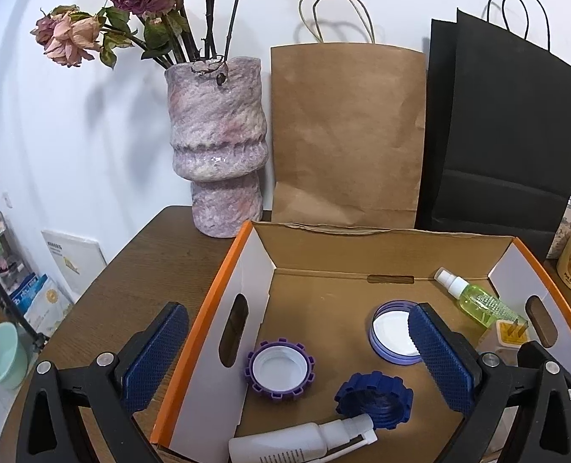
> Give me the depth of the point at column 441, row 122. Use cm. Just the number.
24
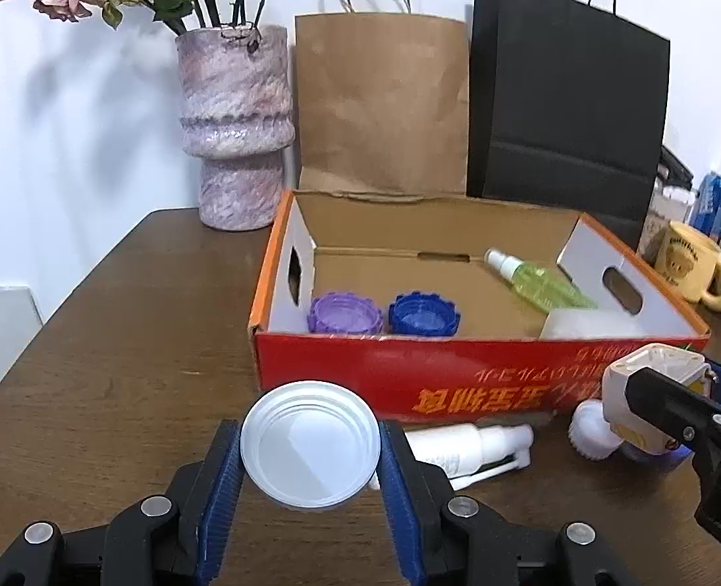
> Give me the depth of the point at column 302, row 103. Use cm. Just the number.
45
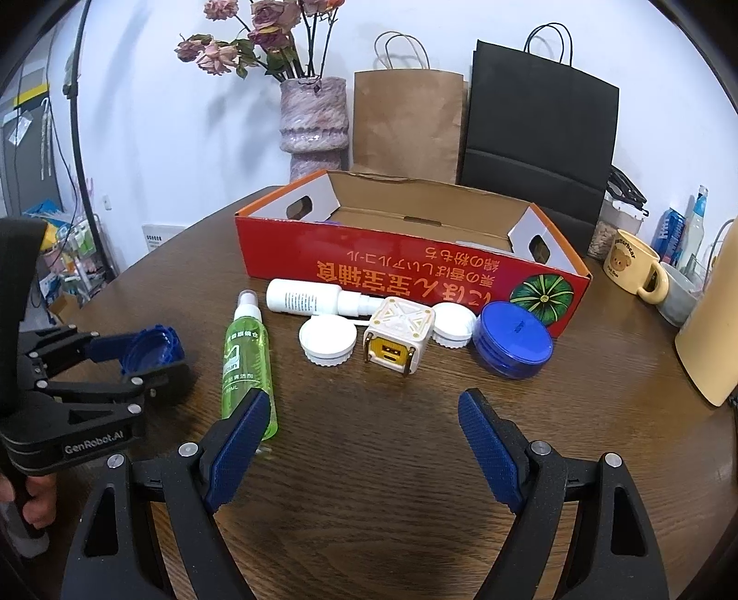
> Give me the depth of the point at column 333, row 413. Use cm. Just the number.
17
